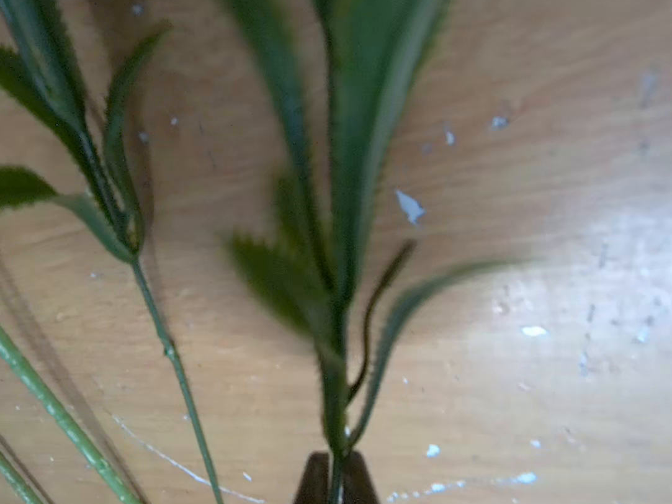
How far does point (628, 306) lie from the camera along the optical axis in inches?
3.28

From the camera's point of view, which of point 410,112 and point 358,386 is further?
point 358,386

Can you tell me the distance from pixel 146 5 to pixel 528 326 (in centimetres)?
9.8

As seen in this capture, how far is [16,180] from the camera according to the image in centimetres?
10.8

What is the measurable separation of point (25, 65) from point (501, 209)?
0.339ft

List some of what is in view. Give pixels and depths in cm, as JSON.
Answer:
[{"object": "thin leafy blue-flower stem", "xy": [332, 400], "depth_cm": 11.5}]

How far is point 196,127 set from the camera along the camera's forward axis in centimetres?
8.7

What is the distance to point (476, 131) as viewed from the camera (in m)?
0.07

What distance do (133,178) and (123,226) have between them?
0.042 ft

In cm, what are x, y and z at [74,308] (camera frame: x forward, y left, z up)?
(12.7, 8.1, -1.6)

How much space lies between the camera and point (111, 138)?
0.301ft

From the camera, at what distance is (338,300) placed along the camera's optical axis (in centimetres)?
9.8

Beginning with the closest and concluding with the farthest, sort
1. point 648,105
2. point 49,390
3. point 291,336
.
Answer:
1. point 648,105
2. point 291,336
3. point 49,390

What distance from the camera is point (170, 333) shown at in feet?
0.40

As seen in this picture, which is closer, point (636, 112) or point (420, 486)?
point (636, 112)

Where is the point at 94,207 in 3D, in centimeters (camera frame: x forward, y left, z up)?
(10.4, 6.2, 1.1)

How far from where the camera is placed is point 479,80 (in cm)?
6.9
